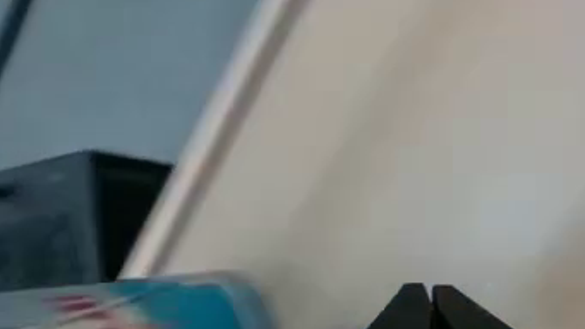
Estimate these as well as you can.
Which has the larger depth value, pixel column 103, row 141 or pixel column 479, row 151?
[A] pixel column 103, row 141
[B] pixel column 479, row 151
A
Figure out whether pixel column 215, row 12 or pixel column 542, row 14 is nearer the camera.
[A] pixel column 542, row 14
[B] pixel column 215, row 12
A
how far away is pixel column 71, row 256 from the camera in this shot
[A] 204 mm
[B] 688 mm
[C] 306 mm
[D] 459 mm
B
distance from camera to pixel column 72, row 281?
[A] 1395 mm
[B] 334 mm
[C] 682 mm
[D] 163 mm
C
